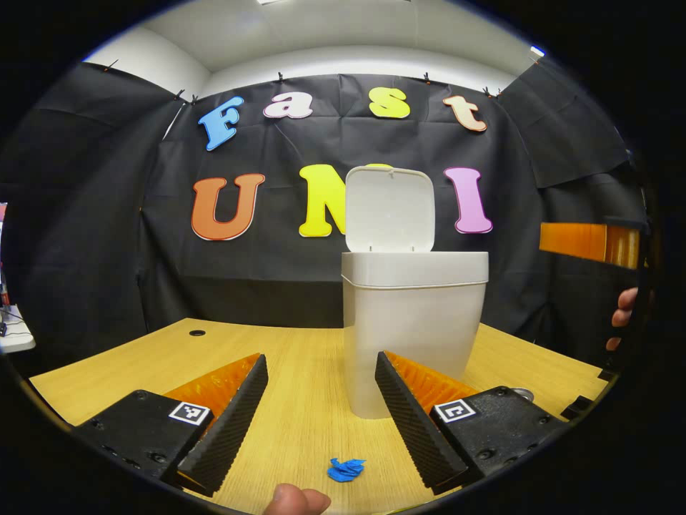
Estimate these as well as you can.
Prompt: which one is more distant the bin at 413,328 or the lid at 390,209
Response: Between the bin at 413,328 and the lid at 390,209, the greater distance from the camera belongs to the lid.

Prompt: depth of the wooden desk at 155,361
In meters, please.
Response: In this image, the depth of the wooden desk at 155,361 is roughly 0.321 m.

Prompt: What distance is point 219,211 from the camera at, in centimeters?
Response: Seen from the camera, point 219,211 lies at a depth of 72.9 cm.

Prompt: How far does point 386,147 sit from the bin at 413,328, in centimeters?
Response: The 3D distance between the bin at 413,328 and point 386,147 comes to 81.0 cm.

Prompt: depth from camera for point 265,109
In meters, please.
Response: Point 265,109 appears at a camera distance of 0.779 m.

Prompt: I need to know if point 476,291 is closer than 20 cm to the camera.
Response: Nope.

